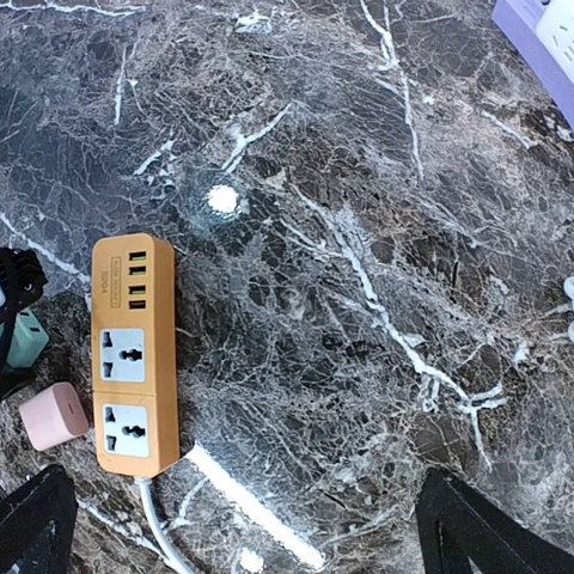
For the purple power strip @ 517,17 to line up with the gripper, a person would need to move it in this view to the left.
For the purple power strip @ 517,17 to get to the orange power strip @ 132,266, it must be dragged across the image to the left.
Sliding the purple power strip @ 517,17 over to the orange power strip @ 132,266 would move it in the image in this vertical direction: down.
From the jaws, the green plug is off to the left as seen in the photo.
Considering only the image's vertical axis, the way the green plug lies from the purple power strip @ 517,17 is down.
